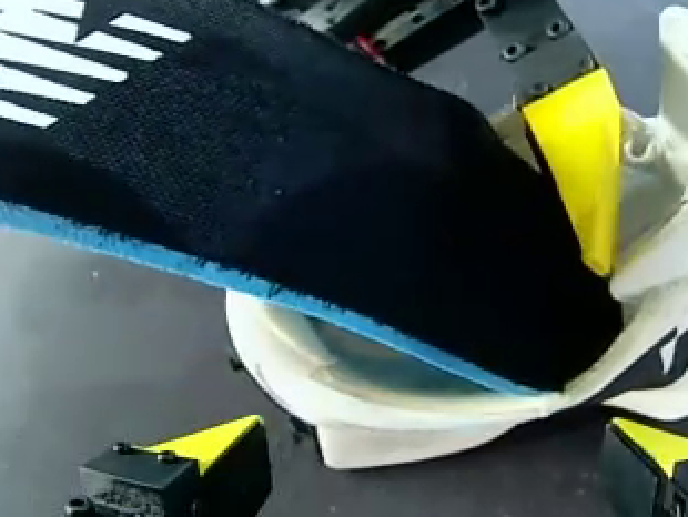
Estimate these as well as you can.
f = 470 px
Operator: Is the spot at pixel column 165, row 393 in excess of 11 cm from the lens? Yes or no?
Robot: yes
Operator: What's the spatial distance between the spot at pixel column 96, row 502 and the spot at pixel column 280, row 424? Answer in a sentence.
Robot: That's roughly 14.7 cm.
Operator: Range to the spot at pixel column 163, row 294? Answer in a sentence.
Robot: The camera is 25.8 cm from the spot at pixel column 163, row 294.
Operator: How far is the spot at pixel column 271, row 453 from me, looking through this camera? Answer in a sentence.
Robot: That's 20.3 cm.
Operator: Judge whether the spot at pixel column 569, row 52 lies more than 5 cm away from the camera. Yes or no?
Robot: yes
